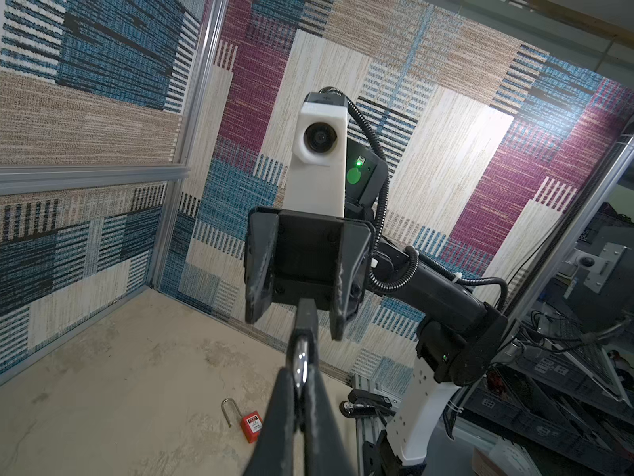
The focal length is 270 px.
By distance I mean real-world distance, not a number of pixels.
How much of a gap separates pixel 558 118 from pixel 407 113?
0.342 meters

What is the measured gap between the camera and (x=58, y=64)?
0.377m

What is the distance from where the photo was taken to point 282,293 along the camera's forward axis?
21.5 centimetres

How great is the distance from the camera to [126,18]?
0.449 m

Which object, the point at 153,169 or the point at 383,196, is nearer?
the point at 383,196

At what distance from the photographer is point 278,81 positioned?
683 millimetres

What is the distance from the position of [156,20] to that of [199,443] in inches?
31.16

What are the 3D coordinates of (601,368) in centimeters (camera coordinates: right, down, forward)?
(69.0, 29.5, 70.1)

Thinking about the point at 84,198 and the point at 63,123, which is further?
the point at 84,198

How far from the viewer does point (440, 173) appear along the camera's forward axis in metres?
0.704

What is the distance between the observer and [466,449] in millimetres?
799

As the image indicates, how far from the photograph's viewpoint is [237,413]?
606mm

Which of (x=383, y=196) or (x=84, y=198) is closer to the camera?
(x=383, y=196)

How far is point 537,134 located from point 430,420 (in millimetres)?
648

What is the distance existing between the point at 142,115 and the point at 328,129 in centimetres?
59.6

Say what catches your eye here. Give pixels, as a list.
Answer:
- padlock (252,426)

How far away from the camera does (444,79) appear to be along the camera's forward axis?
0.641 metres

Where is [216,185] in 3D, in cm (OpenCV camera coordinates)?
(-30.0, -14.6, 77.6)
